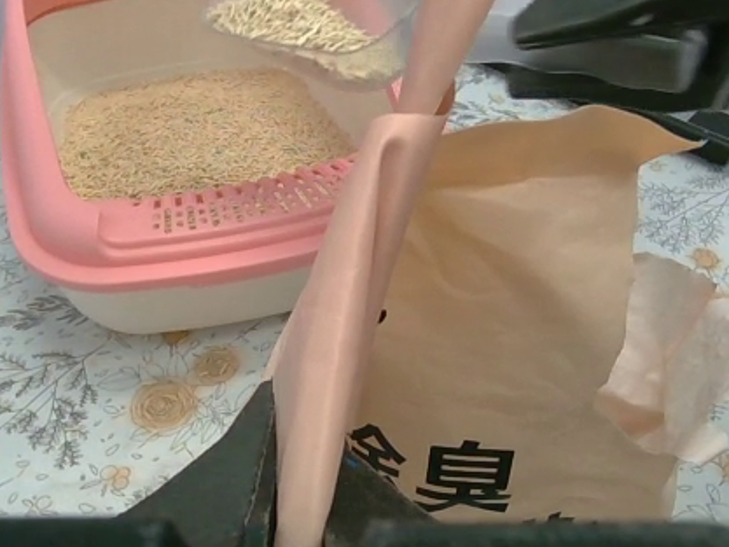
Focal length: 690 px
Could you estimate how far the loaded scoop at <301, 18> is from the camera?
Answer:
31.2 centimeters.
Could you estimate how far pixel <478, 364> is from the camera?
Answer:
15.1 centimeters.
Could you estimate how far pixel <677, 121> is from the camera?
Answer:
60.1 centimeters.
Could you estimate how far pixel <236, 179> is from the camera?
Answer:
51.0 centimeters.
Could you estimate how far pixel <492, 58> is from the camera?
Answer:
28.9 centimeters.
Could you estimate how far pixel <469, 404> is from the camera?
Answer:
15.5 centimeters.
